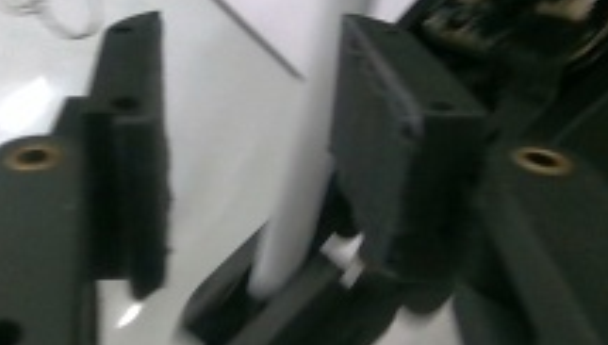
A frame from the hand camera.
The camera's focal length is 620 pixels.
What's the length of the vector from the point at <134, 250> to the point at <145, 159>? Use mm. A rough figure will do. Answer in JSON.
=> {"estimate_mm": 14}
which is nearer, the point at <555, 18> or the point at <255, 120>
Answer in JSON.
=> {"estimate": "point at <555, 18>"}
Is the point at <482, 9> nearer than 75 millimeters to the camera or not? Answer in JSON.
=> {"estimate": false}
How far would I have to move to get from the point at <100, 165> to the point at <255, 120> in a straight line? Use mm. A rough figure will do. Answer in JSON.
=> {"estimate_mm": 198}
The point at <468, 258> is how far from the camera? Use mm. A rough figure will do. Answer in JSON.
=> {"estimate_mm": 88}
Please tell me the depth of the point at <100, 165> as seen from the camera. Use mm. A rough figure will do. Answer in JSON.
=> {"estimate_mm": 82}
How far apart are the point at <468, 258> and the point at <482, 9> in real space, point to point? Use mm. A rough figure will do. Answer in JSON.
=> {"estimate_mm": 88}
